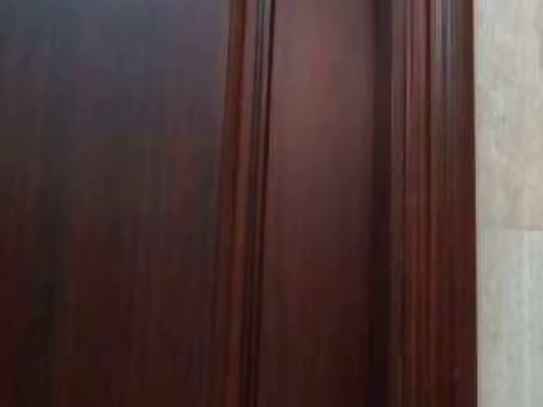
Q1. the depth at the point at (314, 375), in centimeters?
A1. 54.8 cm

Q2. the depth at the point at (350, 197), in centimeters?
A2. 58.7 cm

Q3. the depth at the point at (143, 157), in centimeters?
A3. 59.5 cm

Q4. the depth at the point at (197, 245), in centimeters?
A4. 57.7 cm

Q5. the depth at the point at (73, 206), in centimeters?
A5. 58.5 cm

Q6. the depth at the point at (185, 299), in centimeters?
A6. 56.6 cm

